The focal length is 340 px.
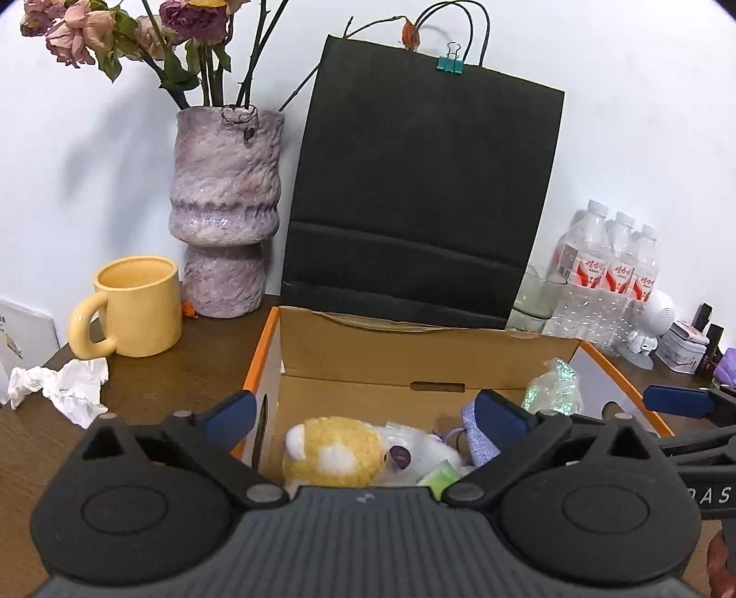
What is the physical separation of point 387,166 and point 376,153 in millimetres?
17

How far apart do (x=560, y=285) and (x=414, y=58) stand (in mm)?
345

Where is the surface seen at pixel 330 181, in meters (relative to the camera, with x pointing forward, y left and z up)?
(0.319, 0.035, 0.124)

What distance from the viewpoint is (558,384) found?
0.26 metres

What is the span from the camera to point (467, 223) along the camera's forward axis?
1.087 feet

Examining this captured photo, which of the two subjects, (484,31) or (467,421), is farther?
(484,31)

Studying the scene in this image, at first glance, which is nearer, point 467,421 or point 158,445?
point 158,445

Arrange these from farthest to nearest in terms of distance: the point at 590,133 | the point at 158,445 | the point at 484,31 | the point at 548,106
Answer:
the point at 590,133, the point at 484,31, the point at 548,106, the point at 158,445

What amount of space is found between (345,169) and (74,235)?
530mm

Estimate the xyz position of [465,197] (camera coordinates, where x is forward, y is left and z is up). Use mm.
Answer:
(322, -99, 111)

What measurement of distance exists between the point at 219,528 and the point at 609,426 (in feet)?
0.33

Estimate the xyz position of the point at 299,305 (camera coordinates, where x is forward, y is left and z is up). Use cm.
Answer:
(36.5, 7.2, 0.4)

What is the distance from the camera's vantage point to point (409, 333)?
0.31 meters

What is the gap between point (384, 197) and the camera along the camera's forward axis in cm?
32.7

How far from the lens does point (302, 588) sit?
36 mm

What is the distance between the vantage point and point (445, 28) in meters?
0.33

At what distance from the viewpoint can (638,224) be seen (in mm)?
427

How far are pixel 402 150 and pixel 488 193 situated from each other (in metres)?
0.10

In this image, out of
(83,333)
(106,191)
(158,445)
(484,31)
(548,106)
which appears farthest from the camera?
(106,191)

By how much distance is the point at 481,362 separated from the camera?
32.9cm

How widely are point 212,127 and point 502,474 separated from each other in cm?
35.1

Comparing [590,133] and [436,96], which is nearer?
[436,96]

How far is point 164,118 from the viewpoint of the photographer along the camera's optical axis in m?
0.38
